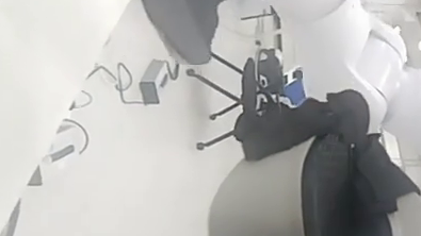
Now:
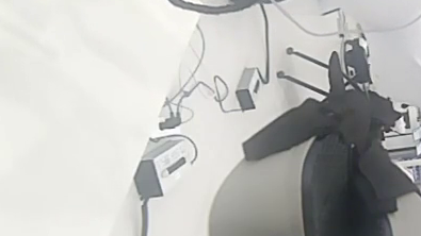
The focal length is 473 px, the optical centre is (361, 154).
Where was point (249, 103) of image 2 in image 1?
[154, 97]
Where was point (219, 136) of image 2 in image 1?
[118, 127]
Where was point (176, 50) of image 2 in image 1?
[105, 30]
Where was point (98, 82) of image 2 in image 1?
[20, 50]
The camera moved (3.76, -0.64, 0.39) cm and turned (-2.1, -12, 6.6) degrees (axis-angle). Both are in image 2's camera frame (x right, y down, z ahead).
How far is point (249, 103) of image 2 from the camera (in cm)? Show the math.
Same point in image 1: (154, 97)
Lens distortion: small
With the camera's turn undone = (154, 97) rotated by (2.1, 12, -6.6) degrees = (257, 101)
Parallax in x = 257 - 249 = 8 px, too small to triangulate
Depth: about 266.9 cm
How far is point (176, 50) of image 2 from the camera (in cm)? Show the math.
Same point in image 1: (105, 30)
Lens distortion: small
With the camera's turn undone = (105, 30) rotated by (2.1, 12, -6.6) degrees = (208, 45)
Parallax in x = 208 - 176 = 32 px
Pixels from centre = 208 - 361 = -153 px
Depth = (focal length * move right - pixels from centre * move ahead) / parallax = (473 * 3.76 - (-153) * 0.39) / 32 = (1778.48 - (-59.67)) / 32 = 1838.15 / 32 = 57.4 cm
